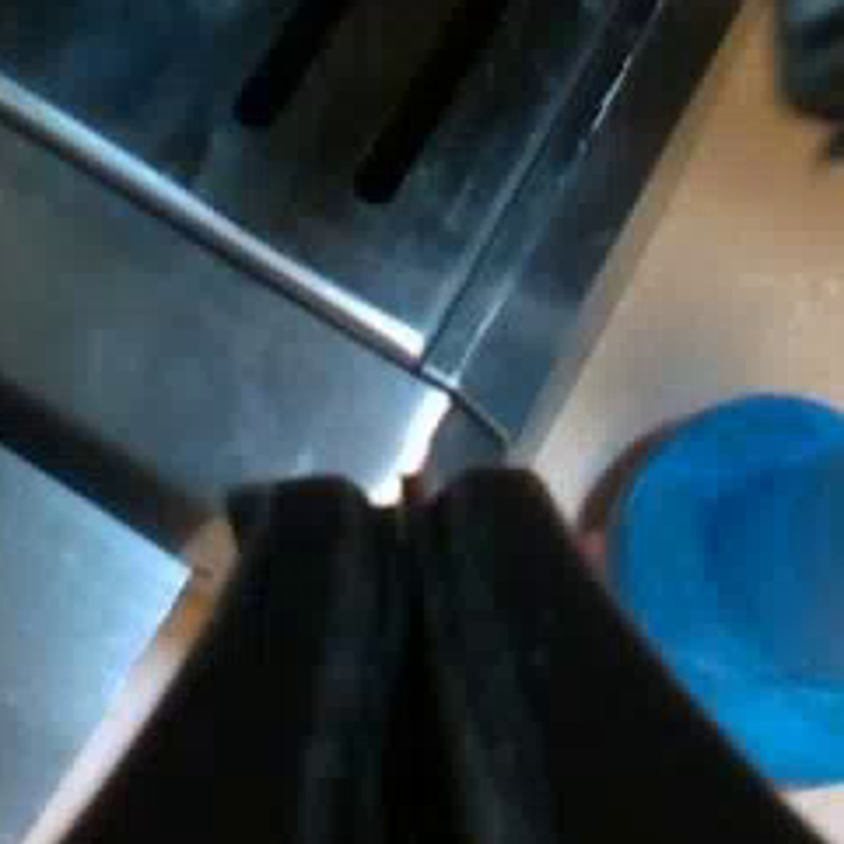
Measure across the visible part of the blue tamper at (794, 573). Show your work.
Physical size ≈ 5.0 cm
Opposite edges: (784, 398), (807, 786)
Size in pixels = sqrt((807 - 784)^2 + (786 - 398)^2) = 389 px
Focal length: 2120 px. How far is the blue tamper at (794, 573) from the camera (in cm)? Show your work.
Depth = focal length * physical size / size in pixels = 2120 * 5.0 / 389 = 27.2 cm
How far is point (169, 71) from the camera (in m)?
0.23
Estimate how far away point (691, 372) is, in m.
0.29
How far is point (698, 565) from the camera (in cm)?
27.3
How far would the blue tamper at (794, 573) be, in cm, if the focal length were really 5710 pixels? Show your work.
Depth = focal length * physical size / size in pixels = 5710 * 5.0 / 389 = 73.4 cm
